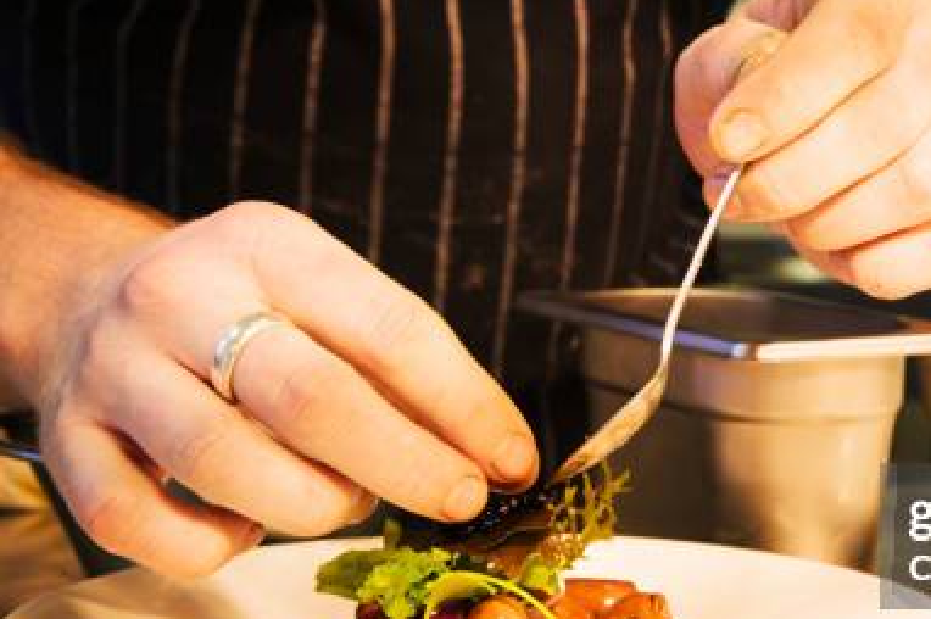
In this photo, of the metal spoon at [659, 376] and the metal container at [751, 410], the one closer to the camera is the metal spoon.
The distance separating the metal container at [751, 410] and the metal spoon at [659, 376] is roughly 134mm.
